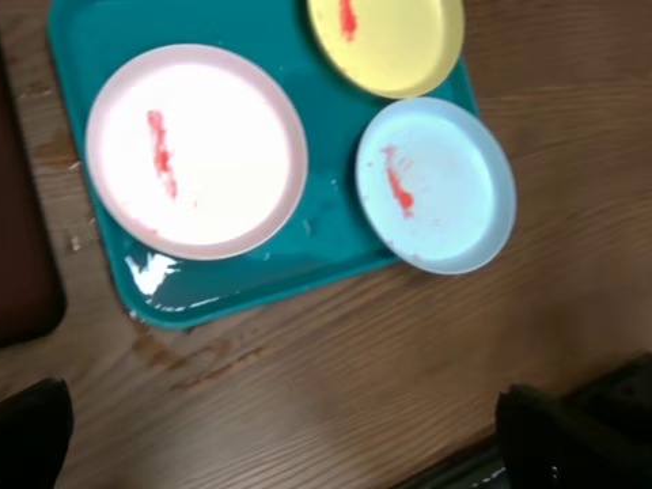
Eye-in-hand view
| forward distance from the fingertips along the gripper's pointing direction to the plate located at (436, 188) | 38.0 cm |
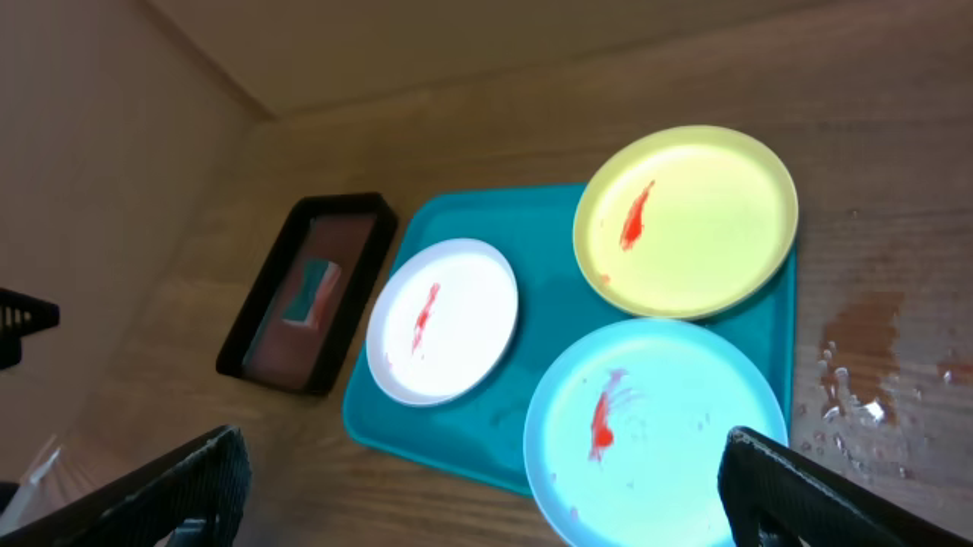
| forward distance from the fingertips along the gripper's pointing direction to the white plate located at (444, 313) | 39.9 cm |
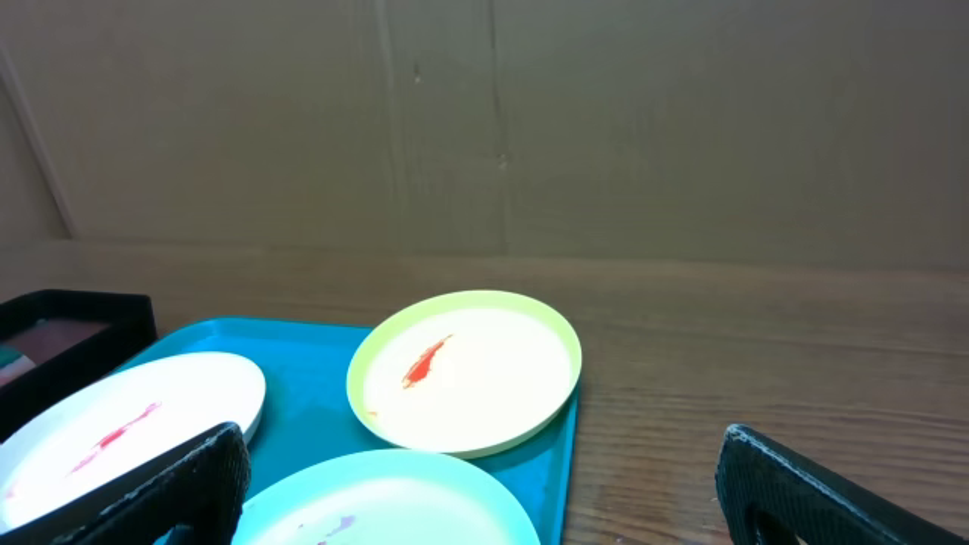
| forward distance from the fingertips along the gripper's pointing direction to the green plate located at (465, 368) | 26.8 cm |
